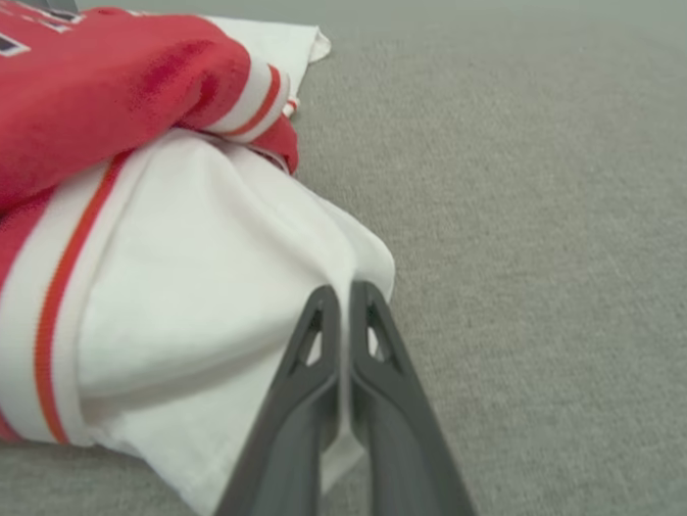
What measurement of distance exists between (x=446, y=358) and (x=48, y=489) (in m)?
0.121

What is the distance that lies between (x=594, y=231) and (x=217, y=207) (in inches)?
5.97

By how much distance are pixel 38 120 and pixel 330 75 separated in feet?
0.704

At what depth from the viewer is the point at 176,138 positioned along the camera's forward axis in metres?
0.133

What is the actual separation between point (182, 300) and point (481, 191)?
0.490ft

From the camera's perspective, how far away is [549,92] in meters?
0.281

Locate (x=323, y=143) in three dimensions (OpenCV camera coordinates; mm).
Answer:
(-9, -55, 243)

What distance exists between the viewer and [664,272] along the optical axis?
0.186m

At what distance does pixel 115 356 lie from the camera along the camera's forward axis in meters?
0.103

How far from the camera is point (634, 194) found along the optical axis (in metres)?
0.218

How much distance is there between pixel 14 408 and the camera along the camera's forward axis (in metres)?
0.105

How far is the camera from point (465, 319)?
6.73 inches

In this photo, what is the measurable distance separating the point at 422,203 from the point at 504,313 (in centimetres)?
6.1

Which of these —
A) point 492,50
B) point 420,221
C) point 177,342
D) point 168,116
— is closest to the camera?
point 177,342

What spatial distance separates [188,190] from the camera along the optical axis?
122 mm

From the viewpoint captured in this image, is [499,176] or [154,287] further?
[499,176]

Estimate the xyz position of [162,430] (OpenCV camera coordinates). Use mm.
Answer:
(-42, 40, 115)

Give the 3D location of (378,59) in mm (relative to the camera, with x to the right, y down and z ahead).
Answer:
(22, -124, 316)

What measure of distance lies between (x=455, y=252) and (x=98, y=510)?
0.142 metres

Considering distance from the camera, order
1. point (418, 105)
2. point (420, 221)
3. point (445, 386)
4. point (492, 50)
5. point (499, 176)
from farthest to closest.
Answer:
1. point (492, 50)
2. point (418, 105)
3. point (499, 176)
4. point (420, 221)
5. point (445, 386)

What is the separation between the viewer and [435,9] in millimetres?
657

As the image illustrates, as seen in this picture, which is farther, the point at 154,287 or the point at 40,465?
the point at 40,465

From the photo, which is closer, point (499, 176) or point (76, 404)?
point (76, 404)
